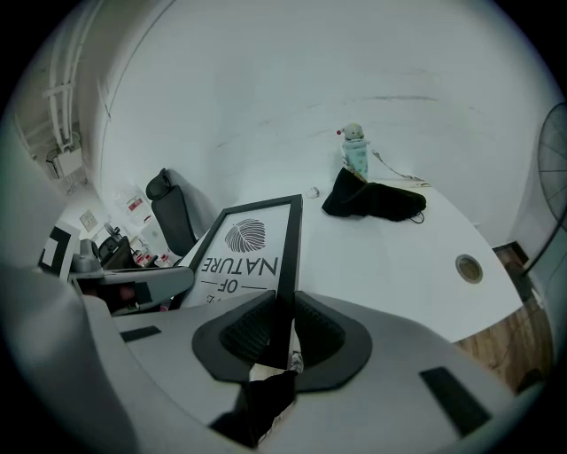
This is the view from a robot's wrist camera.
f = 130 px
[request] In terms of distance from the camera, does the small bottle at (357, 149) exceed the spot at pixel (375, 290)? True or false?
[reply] true
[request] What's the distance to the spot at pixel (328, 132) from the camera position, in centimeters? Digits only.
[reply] 45.9
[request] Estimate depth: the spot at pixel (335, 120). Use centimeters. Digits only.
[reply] 42.1
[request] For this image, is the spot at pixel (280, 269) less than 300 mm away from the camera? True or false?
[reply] true
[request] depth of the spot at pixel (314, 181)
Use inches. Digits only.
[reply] 23.7
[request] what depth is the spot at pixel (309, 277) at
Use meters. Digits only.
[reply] 0.247
